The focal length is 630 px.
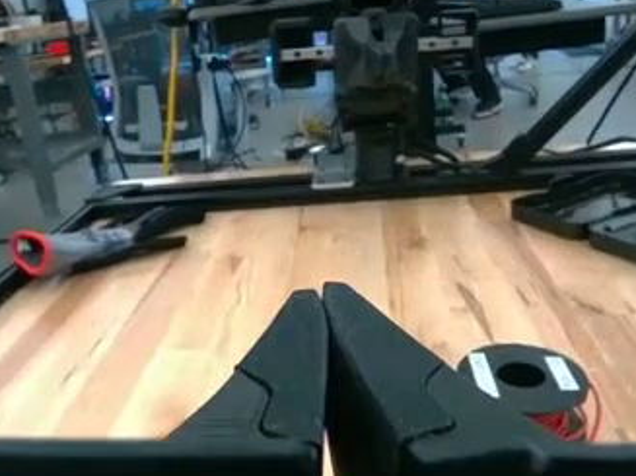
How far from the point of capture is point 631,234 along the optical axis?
57.1 cm

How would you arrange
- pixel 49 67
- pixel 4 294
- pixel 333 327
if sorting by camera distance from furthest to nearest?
pixel 49 67, pixel 4 294, pixel 333 327

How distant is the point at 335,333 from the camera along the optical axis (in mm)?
86

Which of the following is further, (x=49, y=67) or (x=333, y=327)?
(x=49, y=67)

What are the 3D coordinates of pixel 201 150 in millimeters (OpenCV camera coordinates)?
(-496, -369, 2620)

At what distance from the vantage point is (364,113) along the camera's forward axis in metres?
0.73

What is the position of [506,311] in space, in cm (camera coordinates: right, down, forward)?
(14.5, 5.7, 50.5)

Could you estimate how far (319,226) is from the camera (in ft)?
2.35

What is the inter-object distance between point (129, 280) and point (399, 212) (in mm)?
310

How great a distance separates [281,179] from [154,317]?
0.34m

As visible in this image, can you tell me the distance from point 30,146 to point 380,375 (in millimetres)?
3120

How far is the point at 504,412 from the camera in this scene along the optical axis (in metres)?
0.07

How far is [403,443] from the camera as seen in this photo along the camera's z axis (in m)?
0.06

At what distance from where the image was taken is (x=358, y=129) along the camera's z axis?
756mm

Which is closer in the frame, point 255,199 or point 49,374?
point 49,374

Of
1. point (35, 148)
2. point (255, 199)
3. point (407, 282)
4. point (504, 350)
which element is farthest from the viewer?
point (35, 148)

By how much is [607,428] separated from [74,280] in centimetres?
49.8

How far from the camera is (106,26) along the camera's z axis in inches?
103.12

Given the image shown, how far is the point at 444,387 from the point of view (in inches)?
2.77

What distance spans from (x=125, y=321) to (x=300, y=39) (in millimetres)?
302

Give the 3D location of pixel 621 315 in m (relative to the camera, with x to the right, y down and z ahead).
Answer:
(0.222, 0.057, 0.484)

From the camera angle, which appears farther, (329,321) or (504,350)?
(504,350)

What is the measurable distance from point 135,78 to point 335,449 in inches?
109.79
